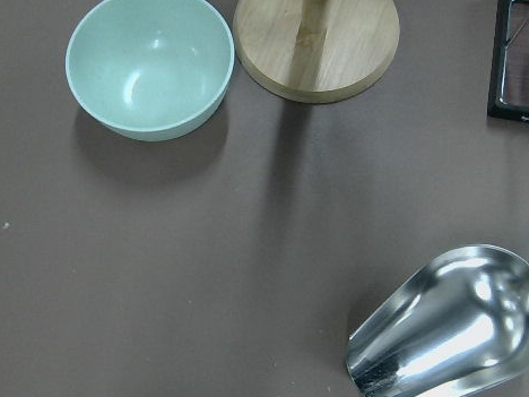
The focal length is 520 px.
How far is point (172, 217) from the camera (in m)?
0.43
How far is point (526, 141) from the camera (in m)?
0.44
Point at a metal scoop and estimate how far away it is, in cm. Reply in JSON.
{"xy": [466, 326], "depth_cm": 37.6}
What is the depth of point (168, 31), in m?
0.46
